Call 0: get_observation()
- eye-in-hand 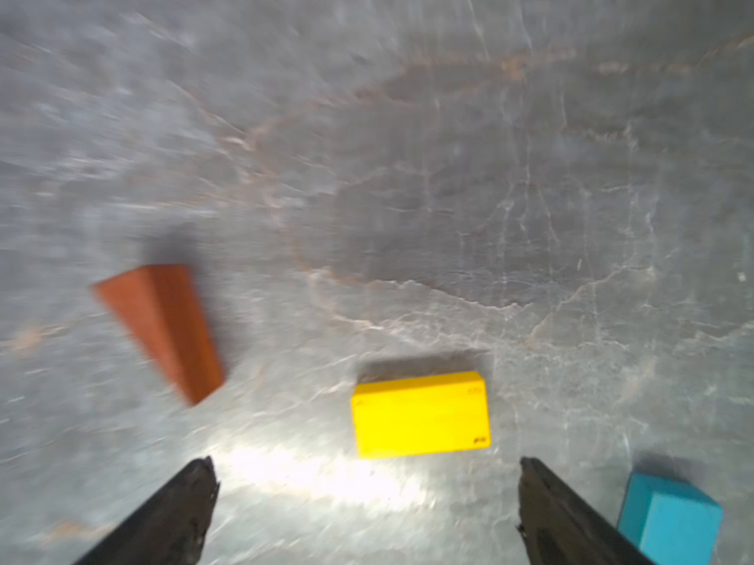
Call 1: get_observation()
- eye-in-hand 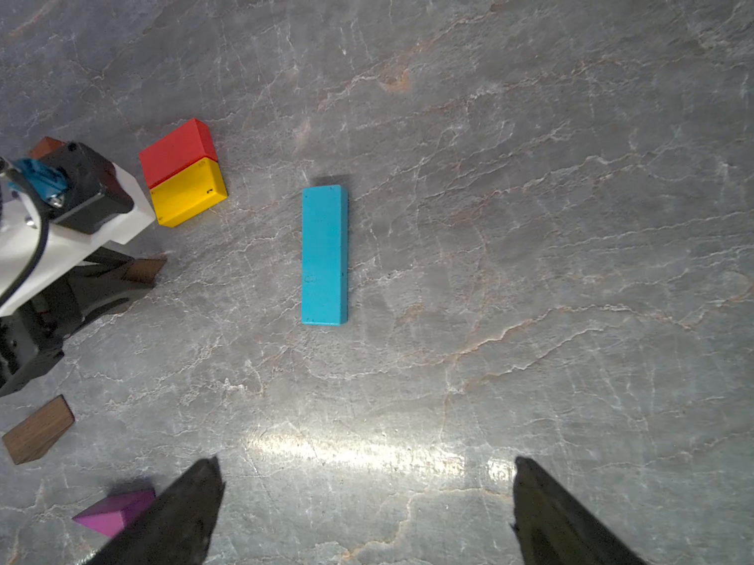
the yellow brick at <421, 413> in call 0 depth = 14.8 centimetres
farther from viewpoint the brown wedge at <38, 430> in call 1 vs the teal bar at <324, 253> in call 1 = the brown wedge
